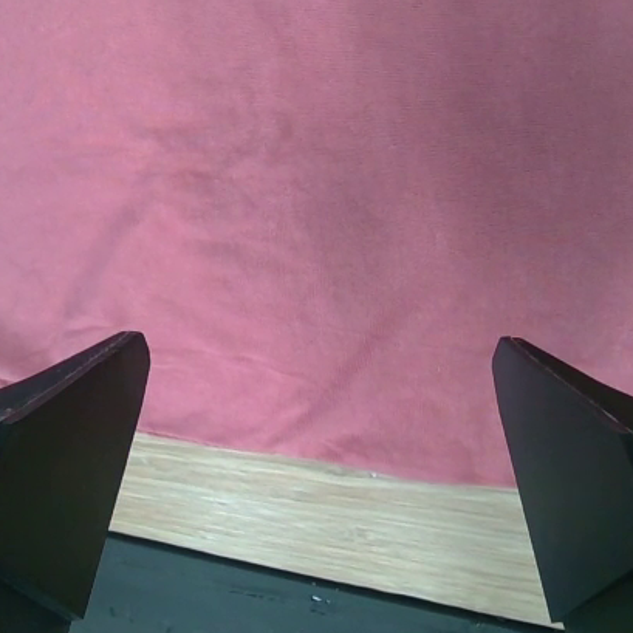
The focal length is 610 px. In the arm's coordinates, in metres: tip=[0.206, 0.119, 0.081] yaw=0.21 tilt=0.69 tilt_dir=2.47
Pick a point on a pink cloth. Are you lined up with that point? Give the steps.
Pink cloth: pixel (333, 144)
Spot straight below the gripper: (413, 261)
Error right in the image ≈ -0.030 m
Error up in the image ≈ 0.037 m
Image right, in the arm's axes = (cos(yaw), sin(yaw)) = (cos(0.21), sin(0.21)) = (0.978, 0.208)
Image up, in the arm's axes = (-sin(yaw), cos(yaw)) = (-0.208, 0.978)
Move = error right × image right + error up × image up = -0.030 × (0.978, 0.208) + 0.037 × (-0.208, 0.978) = (-0.037, 0.030) m
New position = tip + move = (0.206, 0.119) + (-0.037, 0.030) = (0.169, 0.149) m
Length of the move = √((-0.037)² + 0.030²) = 0.048 m
Lined up (within 0.02 m)? 0.048 ≥ 0.02, so no
